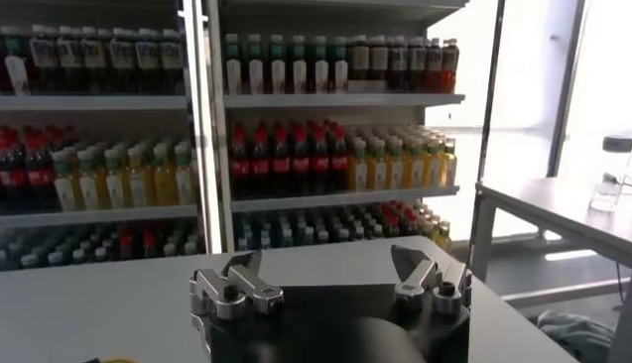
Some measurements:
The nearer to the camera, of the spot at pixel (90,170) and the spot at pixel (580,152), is the spot at pixel (90,170).
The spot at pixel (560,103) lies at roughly 196 cm from the camera.
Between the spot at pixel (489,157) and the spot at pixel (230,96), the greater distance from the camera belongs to the spot at pixel (489,157).
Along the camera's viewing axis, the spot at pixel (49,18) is 119 cm out.
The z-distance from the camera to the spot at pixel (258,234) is 127 cm.
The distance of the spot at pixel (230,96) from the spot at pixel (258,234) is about 52 cm.
